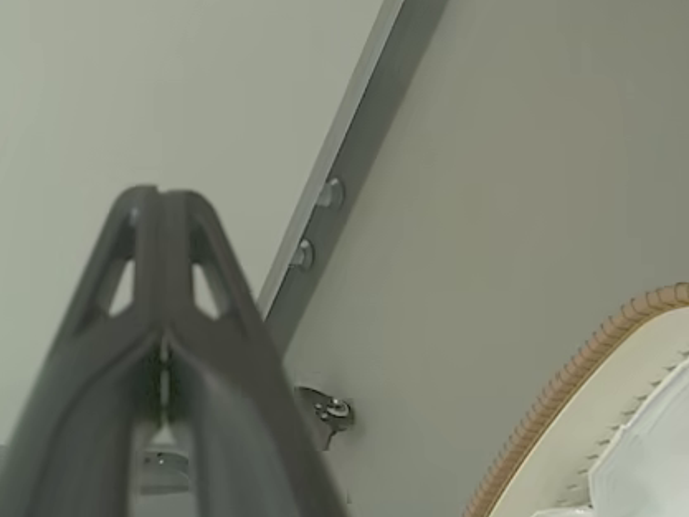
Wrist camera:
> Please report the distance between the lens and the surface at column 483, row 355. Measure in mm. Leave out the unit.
752
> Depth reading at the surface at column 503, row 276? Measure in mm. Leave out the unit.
735
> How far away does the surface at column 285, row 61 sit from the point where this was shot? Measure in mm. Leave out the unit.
764
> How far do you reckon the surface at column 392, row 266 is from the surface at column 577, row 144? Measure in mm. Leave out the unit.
251
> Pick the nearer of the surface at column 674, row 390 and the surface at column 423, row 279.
surface at column 674, row 390
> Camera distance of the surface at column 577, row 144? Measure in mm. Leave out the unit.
672
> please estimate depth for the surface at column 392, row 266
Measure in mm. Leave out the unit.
866
